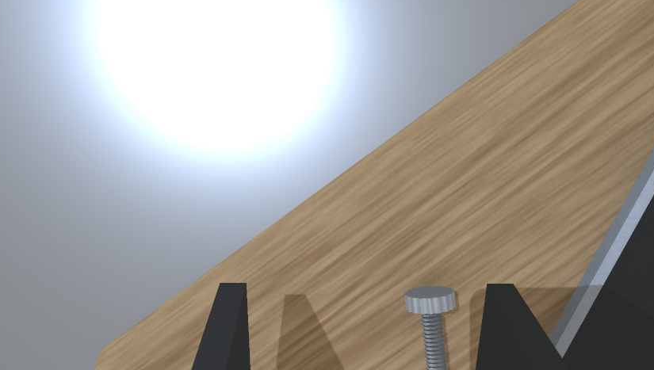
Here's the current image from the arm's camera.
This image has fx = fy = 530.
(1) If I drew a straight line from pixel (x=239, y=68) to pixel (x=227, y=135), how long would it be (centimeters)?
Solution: 1.7 cm
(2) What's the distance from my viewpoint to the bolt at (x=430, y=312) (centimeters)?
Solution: 12.3 cm
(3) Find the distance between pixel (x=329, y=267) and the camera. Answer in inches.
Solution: 5.4 in
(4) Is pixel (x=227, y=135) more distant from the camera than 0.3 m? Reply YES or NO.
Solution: NO
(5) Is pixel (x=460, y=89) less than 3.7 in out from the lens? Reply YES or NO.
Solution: NO
